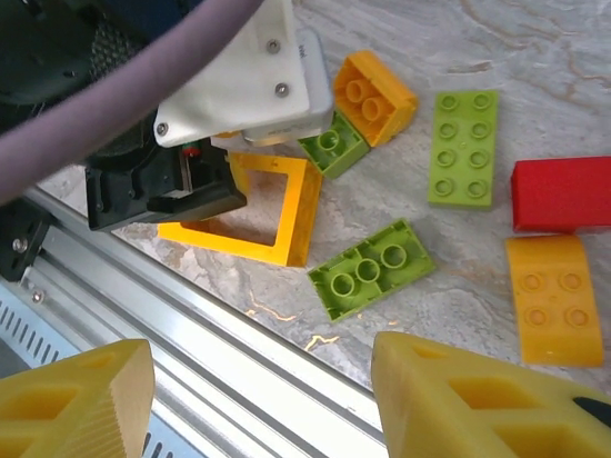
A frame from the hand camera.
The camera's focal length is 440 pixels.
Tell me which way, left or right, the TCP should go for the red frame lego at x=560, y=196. Right.
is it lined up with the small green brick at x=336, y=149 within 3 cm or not No.
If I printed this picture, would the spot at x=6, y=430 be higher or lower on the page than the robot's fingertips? Lower.
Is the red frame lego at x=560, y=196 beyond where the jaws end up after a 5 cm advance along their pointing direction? Yes.
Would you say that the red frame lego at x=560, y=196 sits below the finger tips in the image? No.
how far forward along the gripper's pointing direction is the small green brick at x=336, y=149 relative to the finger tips 17.7 cm.
